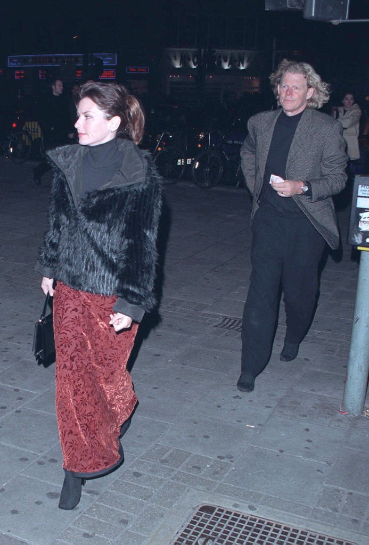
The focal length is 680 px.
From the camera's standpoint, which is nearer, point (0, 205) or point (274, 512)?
point (274, 512)

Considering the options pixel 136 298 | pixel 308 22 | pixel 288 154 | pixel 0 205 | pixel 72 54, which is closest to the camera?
pixel 136 298

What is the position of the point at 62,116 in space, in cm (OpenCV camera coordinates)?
(-238, -303, 1324)

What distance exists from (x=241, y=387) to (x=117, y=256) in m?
1.83

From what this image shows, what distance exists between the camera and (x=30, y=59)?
3462 centimetres

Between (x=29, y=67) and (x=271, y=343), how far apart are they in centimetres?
3386

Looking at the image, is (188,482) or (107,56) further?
(107,56)

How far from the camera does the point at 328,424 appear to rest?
13.6ft

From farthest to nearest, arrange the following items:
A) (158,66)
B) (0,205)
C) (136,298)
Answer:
(158,66) > (0,205) > (136,298)

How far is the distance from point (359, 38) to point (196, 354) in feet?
112

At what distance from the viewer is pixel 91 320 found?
3.23 meters

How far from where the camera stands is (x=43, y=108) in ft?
44.2

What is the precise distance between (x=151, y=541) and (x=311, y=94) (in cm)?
283

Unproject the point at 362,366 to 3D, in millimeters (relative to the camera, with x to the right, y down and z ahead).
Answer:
(1076, 570, 4113)

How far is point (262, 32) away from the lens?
137ft

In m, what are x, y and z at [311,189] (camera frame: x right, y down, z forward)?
(0.78, -0.51, 4.20)

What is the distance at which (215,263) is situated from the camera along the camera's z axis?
7750 mm

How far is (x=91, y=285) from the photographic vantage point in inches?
125

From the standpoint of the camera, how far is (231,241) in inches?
345

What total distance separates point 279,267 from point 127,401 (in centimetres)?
151

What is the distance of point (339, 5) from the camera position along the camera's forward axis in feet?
19.7

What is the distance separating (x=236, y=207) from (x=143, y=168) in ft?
26.2

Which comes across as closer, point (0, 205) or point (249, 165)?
point (249, 165)
